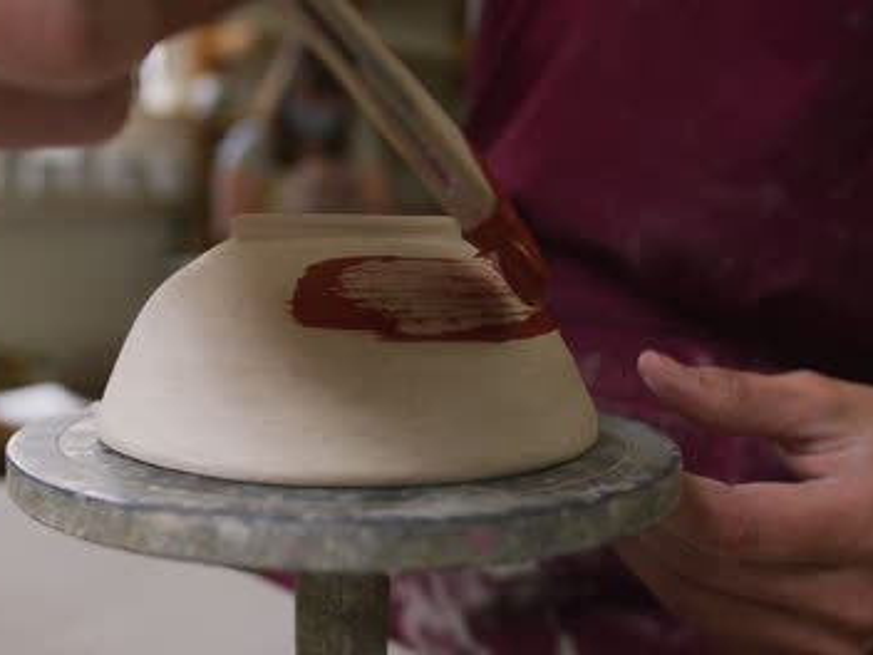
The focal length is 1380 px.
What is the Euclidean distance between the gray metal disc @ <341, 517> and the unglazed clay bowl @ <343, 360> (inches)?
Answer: 2.6
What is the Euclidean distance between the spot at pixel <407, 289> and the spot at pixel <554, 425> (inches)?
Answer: 2.5
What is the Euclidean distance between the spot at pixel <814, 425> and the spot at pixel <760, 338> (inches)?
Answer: 4.5
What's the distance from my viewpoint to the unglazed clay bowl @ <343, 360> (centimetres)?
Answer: 42.8
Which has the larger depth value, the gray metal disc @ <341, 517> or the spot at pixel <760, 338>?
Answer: spot at pixel <760, 338>
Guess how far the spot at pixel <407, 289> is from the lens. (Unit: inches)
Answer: 17.6
